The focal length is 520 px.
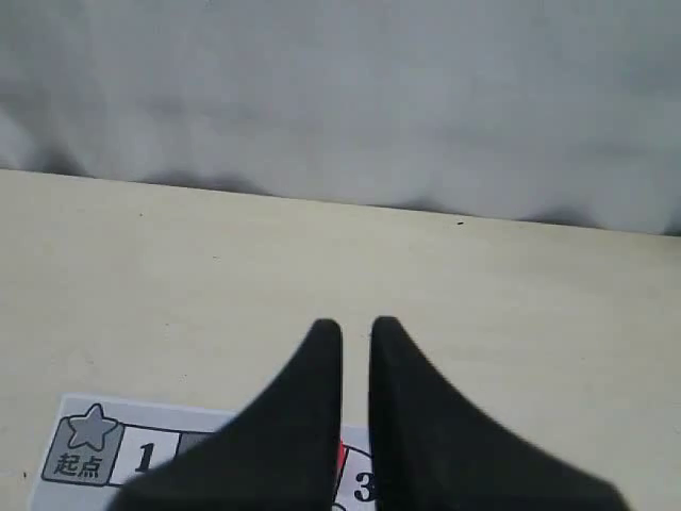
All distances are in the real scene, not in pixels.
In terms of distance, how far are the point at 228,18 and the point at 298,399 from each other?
409 millimetres

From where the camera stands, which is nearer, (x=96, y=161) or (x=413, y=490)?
(x=413, y=490)

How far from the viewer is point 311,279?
54.3 cm

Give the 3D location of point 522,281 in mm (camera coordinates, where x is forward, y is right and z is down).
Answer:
(563, 196, 51)

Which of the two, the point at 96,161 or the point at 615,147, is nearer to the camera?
the point at 615,147

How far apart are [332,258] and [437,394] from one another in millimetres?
479

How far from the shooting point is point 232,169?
0.58 metres

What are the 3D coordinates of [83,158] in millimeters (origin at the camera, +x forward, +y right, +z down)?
(586, -283, -84)

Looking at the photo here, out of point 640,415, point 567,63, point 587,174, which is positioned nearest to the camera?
point 567,63

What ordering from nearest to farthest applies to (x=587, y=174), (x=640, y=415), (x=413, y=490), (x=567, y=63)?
(x=413, y=490) < (x=567, y=63) < (x=640, y=415) < (x=587, y=174)

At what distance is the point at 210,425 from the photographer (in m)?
0.45

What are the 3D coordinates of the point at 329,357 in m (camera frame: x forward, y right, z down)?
(0.096, -0.002, 0.022)

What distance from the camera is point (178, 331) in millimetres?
498

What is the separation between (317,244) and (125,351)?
0.22 m

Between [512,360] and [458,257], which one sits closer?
[512,360]

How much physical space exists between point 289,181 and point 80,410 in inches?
11.86

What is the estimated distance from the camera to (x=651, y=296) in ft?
1.86

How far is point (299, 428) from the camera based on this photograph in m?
0.07

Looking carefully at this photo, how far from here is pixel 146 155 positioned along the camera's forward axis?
57.5cm

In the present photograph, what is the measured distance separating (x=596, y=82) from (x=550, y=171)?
11.5cm

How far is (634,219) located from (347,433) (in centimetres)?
41.0

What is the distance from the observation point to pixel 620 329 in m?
0.54

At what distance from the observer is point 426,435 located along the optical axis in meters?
0.07
